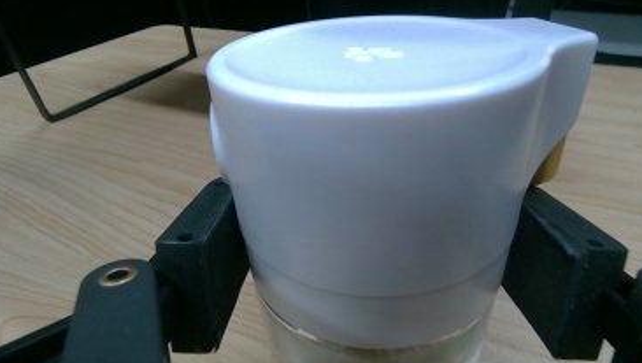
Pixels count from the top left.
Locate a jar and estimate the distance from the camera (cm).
<376, 199>, 5.3 centimetres
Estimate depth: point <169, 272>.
About 6.7 centimetres.
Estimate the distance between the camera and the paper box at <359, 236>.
I can't spot any paper box.
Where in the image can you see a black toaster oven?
I can't tell, because I don't see any black toaster oven.
